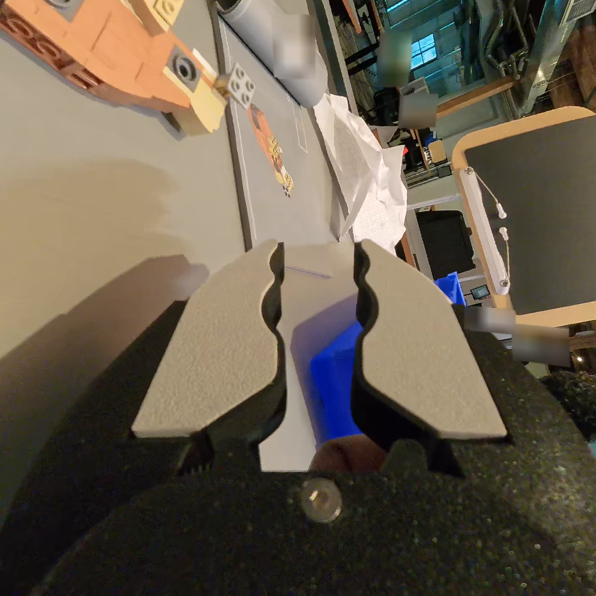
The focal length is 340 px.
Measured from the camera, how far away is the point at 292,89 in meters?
0.31

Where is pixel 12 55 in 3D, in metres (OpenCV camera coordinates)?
(-0.095, -0.082, 0.113)

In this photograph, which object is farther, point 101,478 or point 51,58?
point 51,58

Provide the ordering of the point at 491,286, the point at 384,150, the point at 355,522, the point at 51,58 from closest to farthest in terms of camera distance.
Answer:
1. the point at 355,522
2. the point at 51,58
3. the point at 384,150
4. the point at 491,286

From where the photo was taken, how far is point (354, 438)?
0.391 ft

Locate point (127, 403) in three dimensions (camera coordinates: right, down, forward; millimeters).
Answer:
(-33, 20, 72)

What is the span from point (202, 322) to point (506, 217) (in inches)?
22.29

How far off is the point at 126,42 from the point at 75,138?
4.3cm

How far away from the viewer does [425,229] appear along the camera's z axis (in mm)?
2624

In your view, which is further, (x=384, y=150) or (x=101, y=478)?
(x=384, y=150)

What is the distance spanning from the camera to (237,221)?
20.6cm

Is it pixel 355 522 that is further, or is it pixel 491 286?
pixel 491 286

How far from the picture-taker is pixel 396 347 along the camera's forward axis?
0.08 metres

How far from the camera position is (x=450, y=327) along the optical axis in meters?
0.08

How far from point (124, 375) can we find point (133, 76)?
0.402 ft

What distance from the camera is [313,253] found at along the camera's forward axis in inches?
11.32

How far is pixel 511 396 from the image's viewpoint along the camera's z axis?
6.9 centimetres

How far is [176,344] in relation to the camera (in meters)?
0.08

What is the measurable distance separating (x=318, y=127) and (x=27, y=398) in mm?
388

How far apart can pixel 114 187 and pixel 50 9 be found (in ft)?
0.19

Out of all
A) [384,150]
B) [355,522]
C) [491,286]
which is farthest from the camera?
[491,286]

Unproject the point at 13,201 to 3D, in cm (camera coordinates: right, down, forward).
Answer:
(-8.6, -3.0, 10.7)

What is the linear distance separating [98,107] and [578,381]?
20.3 centimetres
